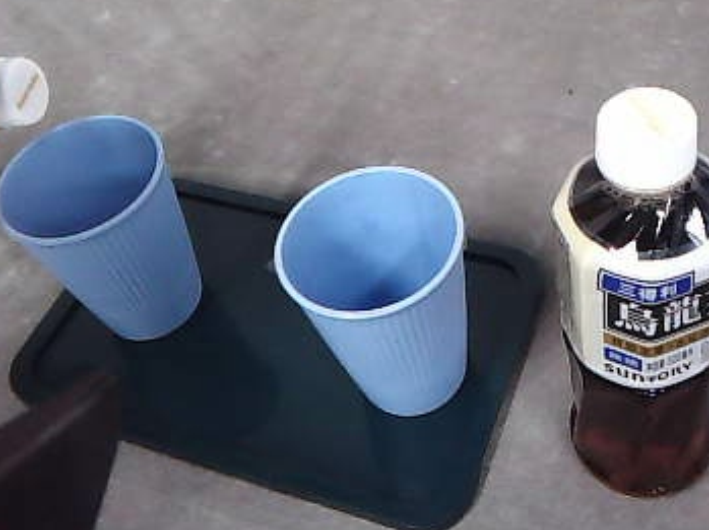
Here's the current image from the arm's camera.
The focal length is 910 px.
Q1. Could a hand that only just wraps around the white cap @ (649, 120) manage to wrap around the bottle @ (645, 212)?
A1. No.

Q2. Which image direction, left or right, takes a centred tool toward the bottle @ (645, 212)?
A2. Right.

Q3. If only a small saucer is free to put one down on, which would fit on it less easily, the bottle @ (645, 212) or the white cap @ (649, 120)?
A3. The bottle.

